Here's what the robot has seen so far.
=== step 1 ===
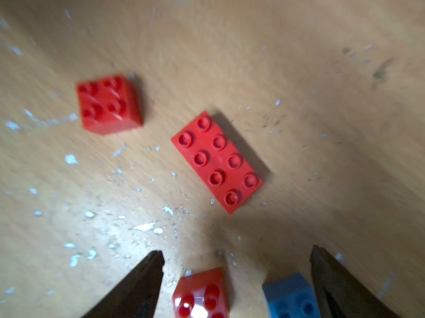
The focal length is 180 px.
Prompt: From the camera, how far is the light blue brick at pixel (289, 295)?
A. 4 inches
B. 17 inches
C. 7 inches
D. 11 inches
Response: A.

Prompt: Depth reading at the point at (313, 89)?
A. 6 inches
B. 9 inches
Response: A.

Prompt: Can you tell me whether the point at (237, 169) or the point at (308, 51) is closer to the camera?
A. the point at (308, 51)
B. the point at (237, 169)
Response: B.

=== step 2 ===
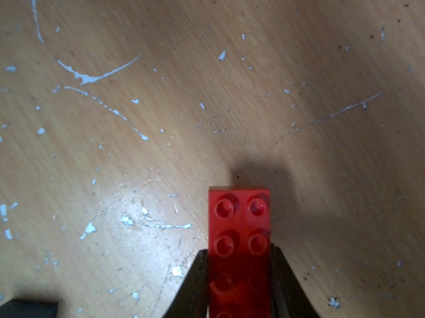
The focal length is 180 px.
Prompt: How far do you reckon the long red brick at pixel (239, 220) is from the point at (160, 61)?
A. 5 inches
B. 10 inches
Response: A.

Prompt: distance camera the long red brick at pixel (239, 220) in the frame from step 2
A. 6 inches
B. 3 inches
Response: B.

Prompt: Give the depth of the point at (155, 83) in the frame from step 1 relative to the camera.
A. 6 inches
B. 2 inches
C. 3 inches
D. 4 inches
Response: A.

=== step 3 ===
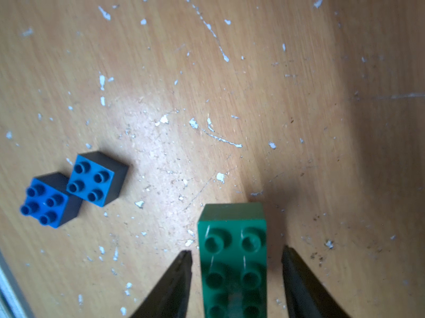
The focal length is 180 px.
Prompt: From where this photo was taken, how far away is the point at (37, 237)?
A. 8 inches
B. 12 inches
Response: A.

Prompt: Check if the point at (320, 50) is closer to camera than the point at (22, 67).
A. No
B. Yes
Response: B.

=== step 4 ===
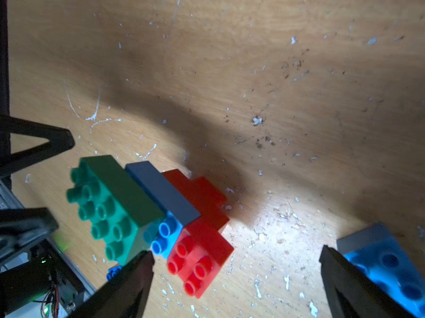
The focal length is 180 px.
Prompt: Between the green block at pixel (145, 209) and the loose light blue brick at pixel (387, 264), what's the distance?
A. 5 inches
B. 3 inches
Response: A.

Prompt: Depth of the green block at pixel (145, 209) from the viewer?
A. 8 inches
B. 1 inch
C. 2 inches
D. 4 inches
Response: D.

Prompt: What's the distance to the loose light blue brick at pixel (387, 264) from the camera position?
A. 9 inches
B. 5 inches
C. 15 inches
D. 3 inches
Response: D.

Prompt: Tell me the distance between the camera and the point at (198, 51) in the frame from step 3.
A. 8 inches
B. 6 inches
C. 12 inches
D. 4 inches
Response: B.

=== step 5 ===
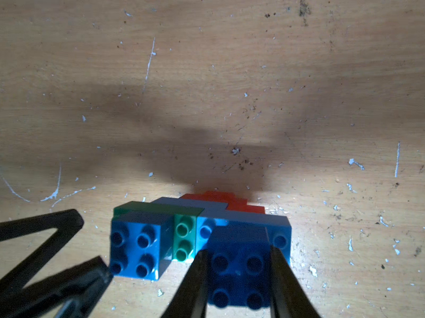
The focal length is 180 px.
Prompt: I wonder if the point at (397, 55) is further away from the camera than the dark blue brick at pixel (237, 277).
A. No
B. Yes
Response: B.

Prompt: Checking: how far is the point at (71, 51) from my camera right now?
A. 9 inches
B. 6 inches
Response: A.

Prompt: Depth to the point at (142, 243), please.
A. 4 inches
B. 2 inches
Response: A.

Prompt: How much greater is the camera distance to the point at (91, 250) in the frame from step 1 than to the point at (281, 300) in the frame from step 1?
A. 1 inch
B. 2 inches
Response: A.

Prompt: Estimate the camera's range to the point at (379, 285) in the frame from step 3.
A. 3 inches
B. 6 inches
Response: B.

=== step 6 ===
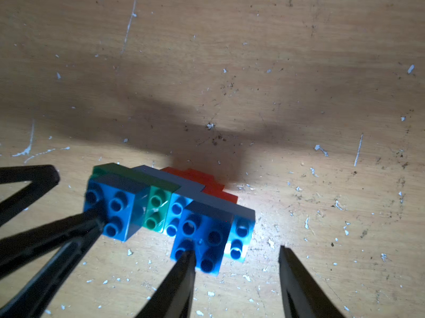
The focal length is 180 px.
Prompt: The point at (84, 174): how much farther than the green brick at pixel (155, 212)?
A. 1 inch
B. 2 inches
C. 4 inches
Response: C.

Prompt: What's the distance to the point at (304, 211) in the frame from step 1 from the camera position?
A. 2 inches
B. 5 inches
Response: B.

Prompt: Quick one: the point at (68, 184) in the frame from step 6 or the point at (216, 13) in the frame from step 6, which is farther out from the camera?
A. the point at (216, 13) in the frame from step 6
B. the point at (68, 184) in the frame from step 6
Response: B.

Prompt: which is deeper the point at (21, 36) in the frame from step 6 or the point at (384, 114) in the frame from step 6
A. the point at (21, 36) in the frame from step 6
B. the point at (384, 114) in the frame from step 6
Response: A.

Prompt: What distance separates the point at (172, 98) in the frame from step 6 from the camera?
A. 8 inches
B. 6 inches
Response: A.

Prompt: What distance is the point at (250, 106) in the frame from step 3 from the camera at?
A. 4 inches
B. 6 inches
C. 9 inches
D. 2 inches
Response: B.

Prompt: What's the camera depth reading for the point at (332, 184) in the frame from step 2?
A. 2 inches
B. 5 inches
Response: B.

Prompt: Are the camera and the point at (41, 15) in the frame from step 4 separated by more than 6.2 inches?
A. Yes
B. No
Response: A.

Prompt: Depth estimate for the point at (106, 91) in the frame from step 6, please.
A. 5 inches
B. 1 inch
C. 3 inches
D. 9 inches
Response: D.

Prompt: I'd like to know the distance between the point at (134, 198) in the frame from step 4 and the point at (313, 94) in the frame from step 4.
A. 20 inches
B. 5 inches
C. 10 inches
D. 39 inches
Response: B.

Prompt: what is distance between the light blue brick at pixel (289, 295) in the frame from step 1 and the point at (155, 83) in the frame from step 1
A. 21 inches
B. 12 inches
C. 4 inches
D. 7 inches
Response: D.

